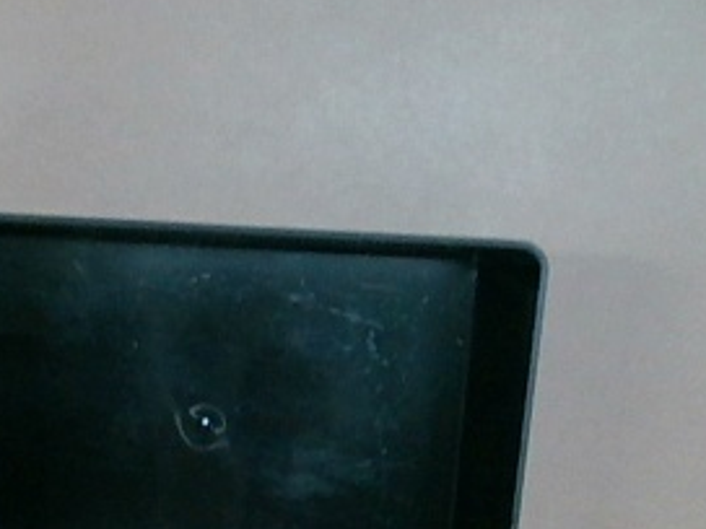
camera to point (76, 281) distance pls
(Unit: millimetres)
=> 570mm
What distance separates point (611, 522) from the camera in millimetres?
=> 613mm
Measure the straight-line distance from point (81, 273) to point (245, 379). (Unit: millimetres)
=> 114mm
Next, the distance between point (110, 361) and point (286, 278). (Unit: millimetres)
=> 114mm
